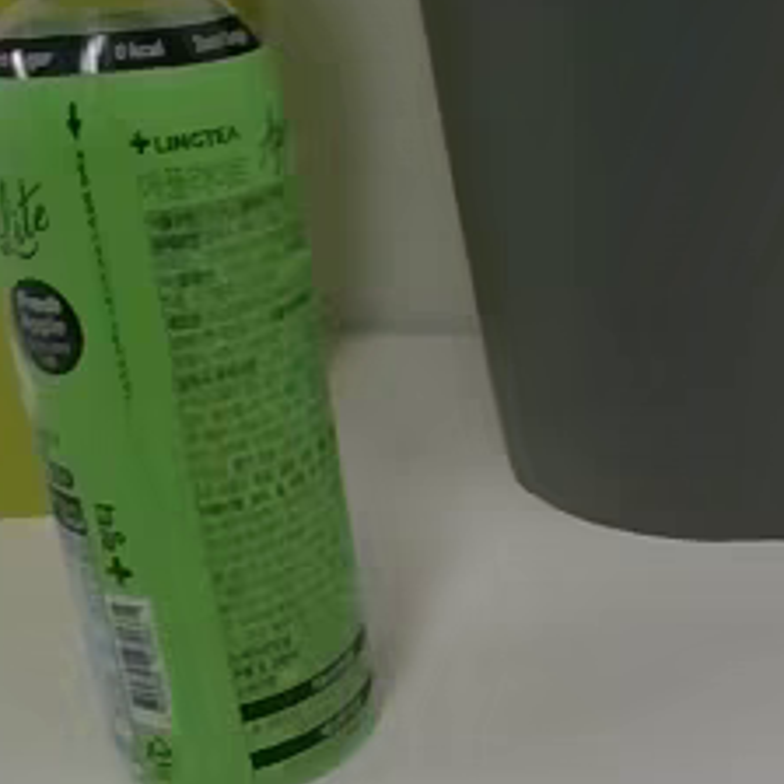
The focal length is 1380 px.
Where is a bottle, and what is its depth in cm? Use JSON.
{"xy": [134, 173], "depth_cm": 25.0}
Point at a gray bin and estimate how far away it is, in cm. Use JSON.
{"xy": [729, 47], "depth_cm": 34.2}
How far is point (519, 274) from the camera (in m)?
0.405
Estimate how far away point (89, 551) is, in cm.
29.0
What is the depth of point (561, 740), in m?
0.331
